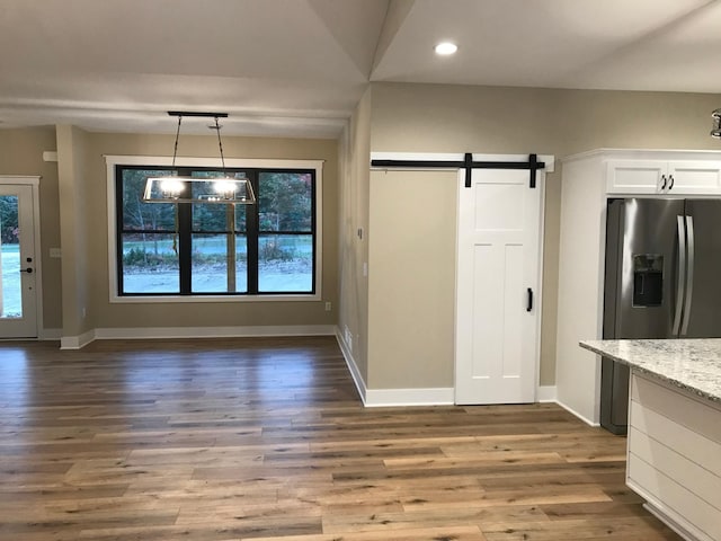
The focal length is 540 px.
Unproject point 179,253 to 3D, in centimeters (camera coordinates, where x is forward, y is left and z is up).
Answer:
(722, 243, 23)

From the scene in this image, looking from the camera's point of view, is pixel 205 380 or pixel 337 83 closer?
pixel 337 83

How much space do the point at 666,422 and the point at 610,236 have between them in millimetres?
1743

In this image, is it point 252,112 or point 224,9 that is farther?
point 252,112

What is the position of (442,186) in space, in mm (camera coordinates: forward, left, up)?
(4359, -662, 680)

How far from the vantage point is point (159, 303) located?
7.14m

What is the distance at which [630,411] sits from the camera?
279 centimetres

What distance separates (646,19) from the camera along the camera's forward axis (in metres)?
2.96

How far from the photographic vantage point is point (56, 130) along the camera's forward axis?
638 centimetres

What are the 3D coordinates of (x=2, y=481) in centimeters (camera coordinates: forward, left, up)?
(311, 207, -122)

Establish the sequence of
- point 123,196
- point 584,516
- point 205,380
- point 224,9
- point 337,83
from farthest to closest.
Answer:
point 123,196 > point 205,380 > point 337,83 > point 224,9 > point 584,516

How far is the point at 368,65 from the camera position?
3.99 meters

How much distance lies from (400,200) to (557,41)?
1.60m

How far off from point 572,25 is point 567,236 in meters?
1.84

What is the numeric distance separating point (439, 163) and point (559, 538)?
9.06ft

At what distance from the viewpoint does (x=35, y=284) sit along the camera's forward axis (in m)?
6.84

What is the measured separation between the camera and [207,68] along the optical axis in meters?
4.05

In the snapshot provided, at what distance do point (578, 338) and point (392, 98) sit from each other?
94.7 inches

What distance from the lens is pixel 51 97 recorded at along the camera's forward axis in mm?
4914

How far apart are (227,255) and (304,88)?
337 centimetres

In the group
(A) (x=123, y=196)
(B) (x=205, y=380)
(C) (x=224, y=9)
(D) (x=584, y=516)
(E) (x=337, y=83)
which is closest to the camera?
(D) (x=584, y=516)

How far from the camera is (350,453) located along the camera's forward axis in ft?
11.6

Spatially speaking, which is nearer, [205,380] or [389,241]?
[389,241]
